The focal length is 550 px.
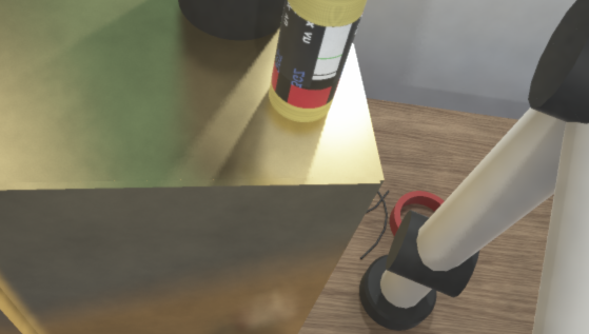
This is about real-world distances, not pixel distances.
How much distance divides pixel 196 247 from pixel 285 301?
16.4 centimetres

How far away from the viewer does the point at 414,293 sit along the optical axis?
2.229 ft

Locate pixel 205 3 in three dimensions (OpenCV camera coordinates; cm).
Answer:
(-6.3, -11.5, 39.6)

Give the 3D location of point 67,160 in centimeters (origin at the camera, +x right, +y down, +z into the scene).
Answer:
(-14.0, -0.4, 34.1)

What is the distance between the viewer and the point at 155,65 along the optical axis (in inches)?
15.49

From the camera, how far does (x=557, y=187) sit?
36.2cm

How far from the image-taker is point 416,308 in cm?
72.5

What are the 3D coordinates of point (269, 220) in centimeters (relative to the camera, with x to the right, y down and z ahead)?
(-1.8, 3.9, 39.6)

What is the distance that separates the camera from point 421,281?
0.632 meters

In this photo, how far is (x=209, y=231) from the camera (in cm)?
39.9

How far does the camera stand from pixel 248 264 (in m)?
0.460

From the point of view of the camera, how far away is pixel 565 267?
356 mm

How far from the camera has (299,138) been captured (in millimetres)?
378
